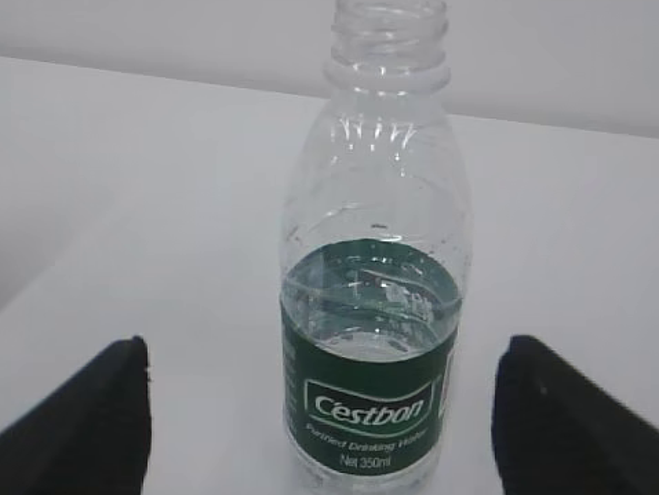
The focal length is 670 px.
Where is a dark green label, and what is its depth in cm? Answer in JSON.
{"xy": [364, 417], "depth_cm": 21.2}
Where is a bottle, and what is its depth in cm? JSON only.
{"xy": [349, 368], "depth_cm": 20.3}
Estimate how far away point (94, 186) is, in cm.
42.6
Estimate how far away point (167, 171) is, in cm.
44.2
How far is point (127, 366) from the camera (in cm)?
10.5
